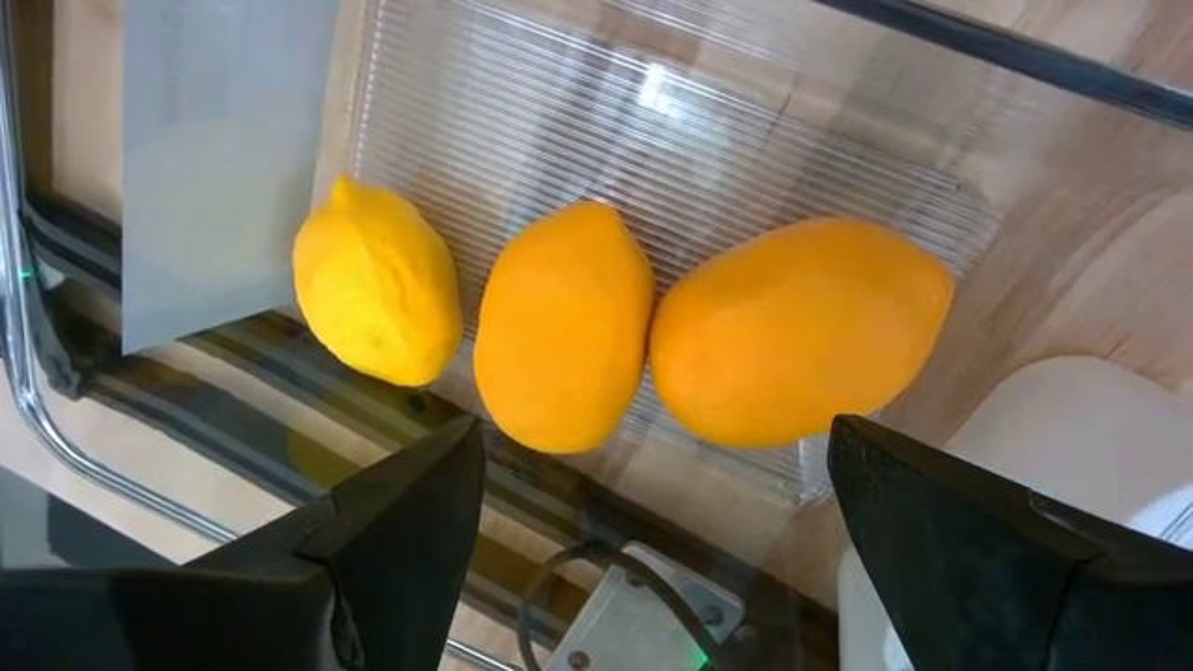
Query: How wide is the lemon, for grasping purposes?
Result: 2.4 inches
Query: What's the distance to the lemon from the camera position?
Result: 7.2 inches
